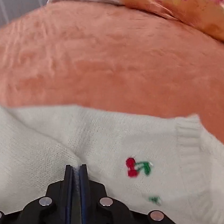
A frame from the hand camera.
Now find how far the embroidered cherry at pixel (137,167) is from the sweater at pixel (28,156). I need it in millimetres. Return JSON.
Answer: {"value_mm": 87}
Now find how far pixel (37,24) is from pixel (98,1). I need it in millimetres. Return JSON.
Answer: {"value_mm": 279}
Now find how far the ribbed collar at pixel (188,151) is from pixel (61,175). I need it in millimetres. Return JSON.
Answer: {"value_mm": 110}
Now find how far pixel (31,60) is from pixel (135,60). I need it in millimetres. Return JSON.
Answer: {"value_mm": 165}
